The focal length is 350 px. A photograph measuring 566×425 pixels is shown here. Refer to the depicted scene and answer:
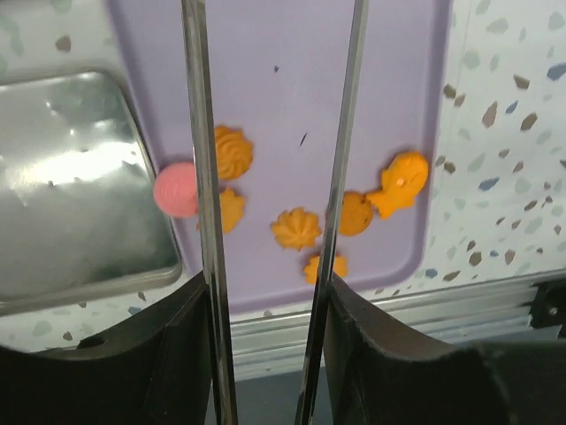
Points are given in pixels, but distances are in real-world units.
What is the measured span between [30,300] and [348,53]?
1.122 ft

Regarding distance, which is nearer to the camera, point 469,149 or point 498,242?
point 469,149

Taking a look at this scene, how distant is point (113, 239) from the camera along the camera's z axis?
291 millimetres

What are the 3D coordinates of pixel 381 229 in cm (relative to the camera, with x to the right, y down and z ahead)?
(8.7, 1.4, 32.3)

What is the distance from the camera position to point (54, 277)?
0.30m

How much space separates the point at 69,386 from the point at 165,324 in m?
0.04

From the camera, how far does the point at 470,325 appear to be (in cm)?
41.0

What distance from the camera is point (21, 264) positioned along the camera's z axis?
29.0cm

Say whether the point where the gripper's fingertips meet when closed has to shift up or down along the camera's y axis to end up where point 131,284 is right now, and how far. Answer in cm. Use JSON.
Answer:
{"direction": "down", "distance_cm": 3.9}

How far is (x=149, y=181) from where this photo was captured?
27.0 centimetres

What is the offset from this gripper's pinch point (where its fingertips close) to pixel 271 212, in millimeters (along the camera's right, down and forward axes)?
(-7, -26, 149)

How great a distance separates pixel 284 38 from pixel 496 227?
0.904 ft

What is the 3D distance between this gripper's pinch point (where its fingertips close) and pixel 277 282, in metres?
0.19

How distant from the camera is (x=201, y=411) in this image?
0.343ft

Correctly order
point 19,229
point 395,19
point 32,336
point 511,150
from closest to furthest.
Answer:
1. point 395,19
2. point 19,229
3. point 511,150
4. point 32,336

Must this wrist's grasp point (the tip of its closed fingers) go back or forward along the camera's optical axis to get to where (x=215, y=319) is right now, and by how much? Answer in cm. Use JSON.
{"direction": "back", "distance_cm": 2.6}

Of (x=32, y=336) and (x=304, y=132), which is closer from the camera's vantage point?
(x=304, y=132)

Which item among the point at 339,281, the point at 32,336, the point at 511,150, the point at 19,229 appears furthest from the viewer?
the point at 32,336

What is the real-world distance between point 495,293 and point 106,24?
0.45 m

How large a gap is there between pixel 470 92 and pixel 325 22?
0.433 feet

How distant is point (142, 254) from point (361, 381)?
0.906ft

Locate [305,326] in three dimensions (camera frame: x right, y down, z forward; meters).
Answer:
(0.018, 0.120, 0.374)

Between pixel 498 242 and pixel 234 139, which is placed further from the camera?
pixel 498 242

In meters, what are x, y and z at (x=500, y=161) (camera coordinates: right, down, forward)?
(0.192, -0.049, 0.310)

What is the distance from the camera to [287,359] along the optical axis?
394 mm

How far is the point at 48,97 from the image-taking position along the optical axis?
23.1 cm

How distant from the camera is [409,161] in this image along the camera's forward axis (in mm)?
276
